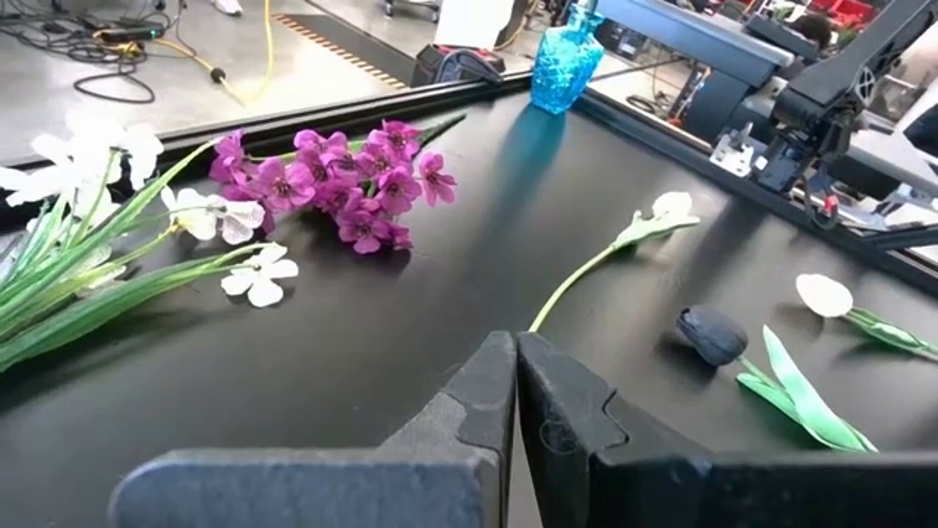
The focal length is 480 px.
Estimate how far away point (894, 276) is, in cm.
57.3
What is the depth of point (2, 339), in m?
0.18
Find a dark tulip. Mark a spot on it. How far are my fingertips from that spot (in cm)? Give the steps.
Where the fingertips would meet: at (517, 351), depth ≈ 11.0 cm
Dark tulip: at (711, 330), depth ≈ 31.1 cm
Ahead = object depth - fingertip depth = 31.1 - 11.0 = 20.1 cm
Right of the fingertips ≈ 14.7 cm
Down from the fingertips ≈ 2.2 cm
Total distance = sqrt(ahead^2 + right^2 + down^2) = sqrt(20.1^2 + 14.7^2 + 2.2^2) = 25.0 cm
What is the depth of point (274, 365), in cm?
22.3
